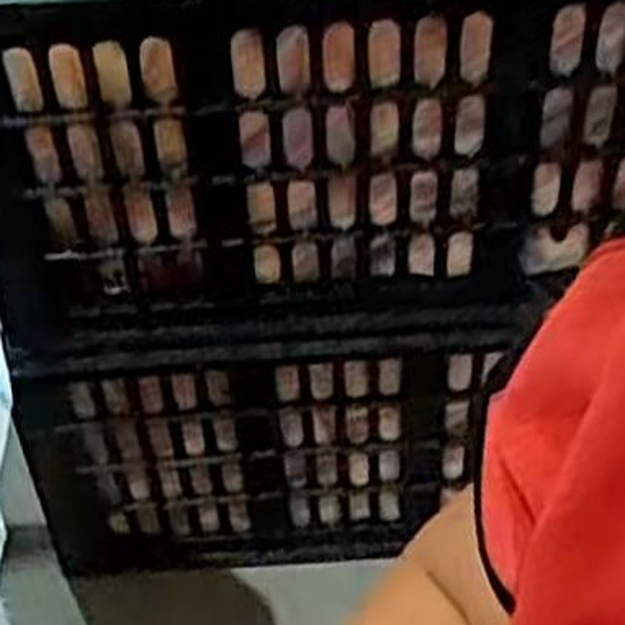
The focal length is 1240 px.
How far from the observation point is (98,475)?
1.013m

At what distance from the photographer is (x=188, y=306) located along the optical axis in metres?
0.866

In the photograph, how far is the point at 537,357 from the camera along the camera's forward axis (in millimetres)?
315

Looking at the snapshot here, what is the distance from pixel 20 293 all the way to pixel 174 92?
0.652 feet

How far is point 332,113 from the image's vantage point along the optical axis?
0.753 meters

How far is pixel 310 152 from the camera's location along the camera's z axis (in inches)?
30.55

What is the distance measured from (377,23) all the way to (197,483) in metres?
0.468

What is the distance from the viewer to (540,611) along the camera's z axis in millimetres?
328

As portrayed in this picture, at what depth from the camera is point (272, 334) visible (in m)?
0.887

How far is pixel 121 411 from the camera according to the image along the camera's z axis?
0.943 meters

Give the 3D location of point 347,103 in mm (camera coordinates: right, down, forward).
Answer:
(21, -124, 747)

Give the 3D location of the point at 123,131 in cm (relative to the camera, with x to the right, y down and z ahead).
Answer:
(-11.5, -11.0, 75.6)

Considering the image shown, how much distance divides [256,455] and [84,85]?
1.265 ft

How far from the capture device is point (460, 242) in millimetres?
843

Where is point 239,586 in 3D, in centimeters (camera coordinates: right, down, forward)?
(-6.4, 24.0, 108.3)

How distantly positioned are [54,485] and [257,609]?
206 millimetres

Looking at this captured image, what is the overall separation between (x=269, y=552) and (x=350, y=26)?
0.550 metres
